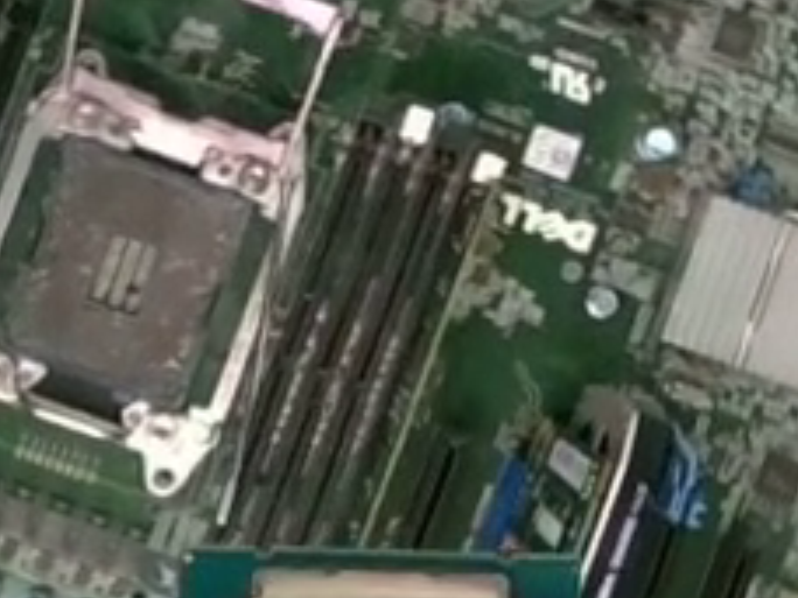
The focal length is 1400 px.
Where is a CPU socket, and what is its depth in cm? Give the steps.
Position in the image: (110, 312)
Opposite edges: (12, 156), (282, 253)
Size in pixels = √((282 − 12)² + (253 − 156)²) = 287 px
True size ≈ 7.5 cm
Distance = focal length × true size / size in pixels = 1400 × 7.5 / 287 = 36.6 cm
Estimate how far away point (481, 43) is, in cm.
36.6
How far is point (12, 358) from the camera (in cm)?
35.9
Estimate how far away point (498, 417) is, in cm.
36.7
